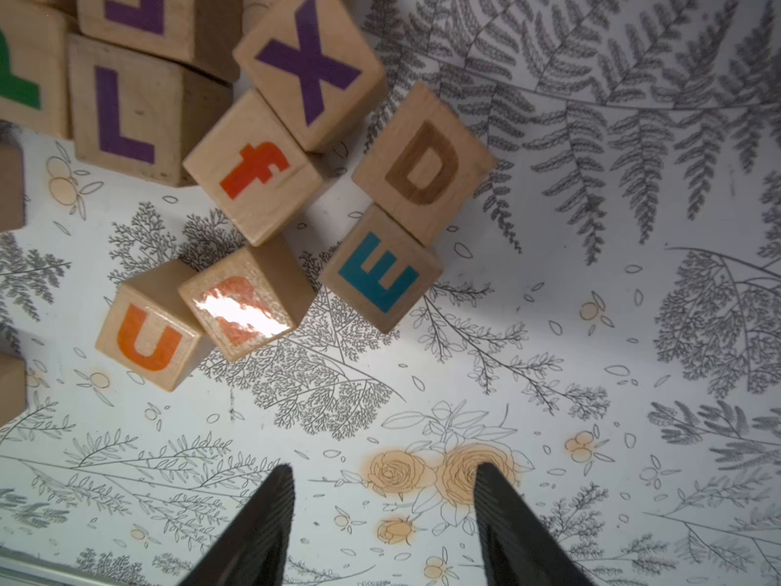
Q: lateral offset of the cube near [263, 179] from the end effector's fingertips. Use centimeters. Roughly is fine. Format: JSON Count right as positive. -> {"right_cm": -3}
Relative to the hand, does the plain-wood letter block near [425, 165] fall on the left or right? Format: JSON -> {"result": "right"}
